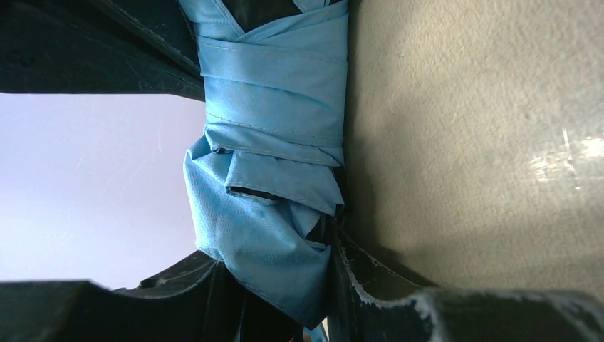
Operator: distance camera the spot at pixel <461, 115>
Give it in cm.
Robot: 7.3 centimetres
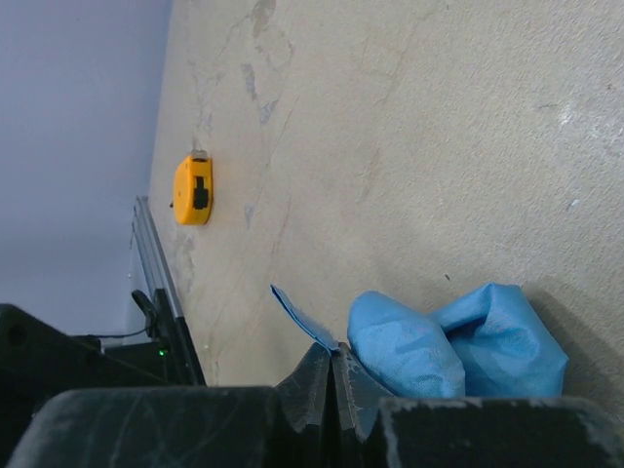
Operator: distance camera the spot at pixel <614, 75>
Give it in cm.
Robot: 10.1 centimetres
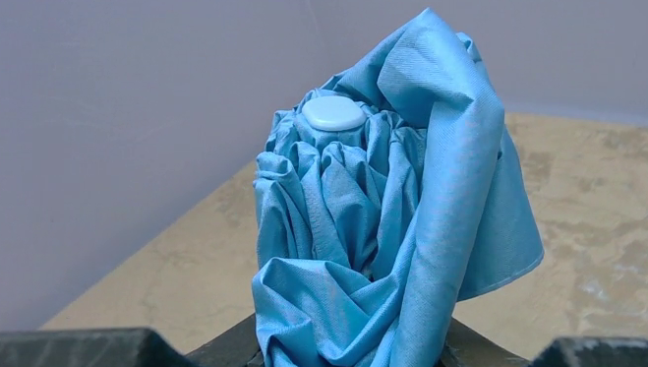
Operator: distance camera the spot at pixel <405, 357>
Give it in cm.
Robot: 7.3 centimetres
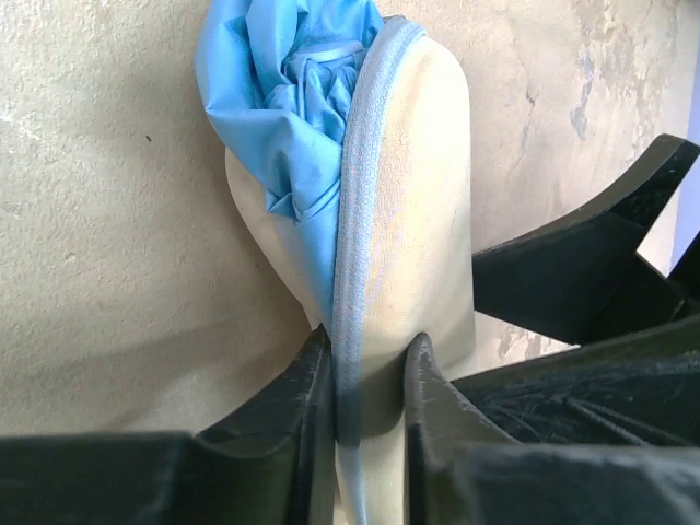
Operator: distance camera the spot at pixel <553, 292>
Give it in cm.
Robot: 19.8 centimetres
